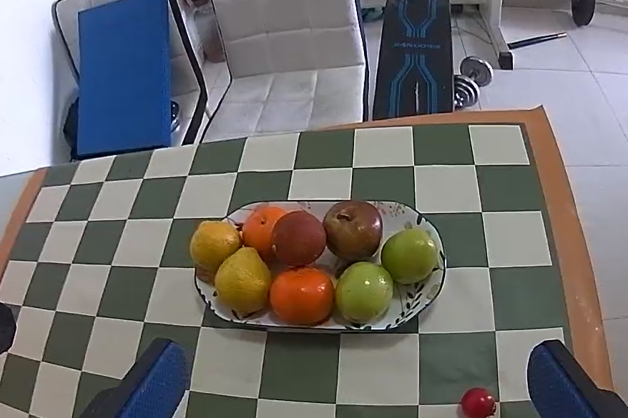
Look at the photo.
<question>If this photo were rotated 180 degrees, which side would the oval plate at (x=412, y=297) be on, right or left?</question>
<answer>Left</answer>
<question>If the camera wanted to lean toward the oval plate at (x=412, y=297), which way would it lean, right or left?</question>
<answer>Right</answer>
